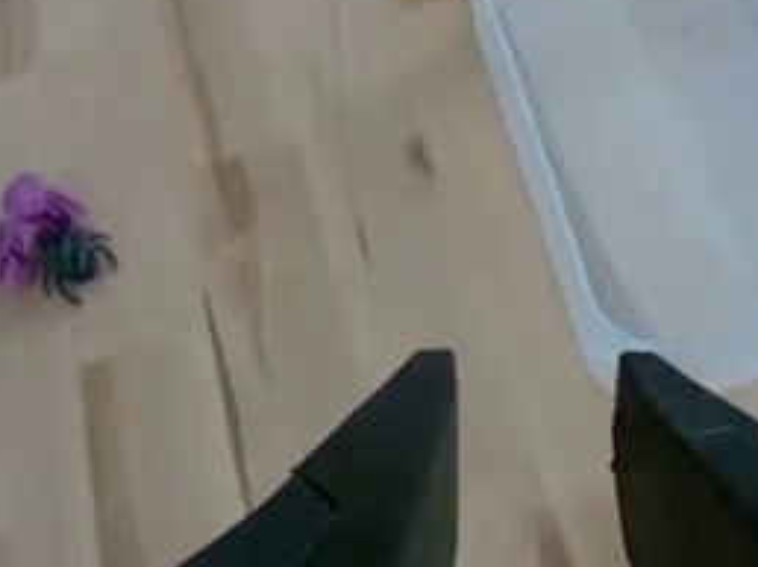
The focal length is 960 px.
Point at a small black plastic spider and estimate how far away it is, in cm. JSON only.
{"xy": [74, 248], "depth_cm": 31.7}
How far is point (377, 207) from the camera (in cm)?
33.1
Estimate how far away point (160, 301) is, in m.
0.317
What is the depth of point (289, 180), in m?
0.338
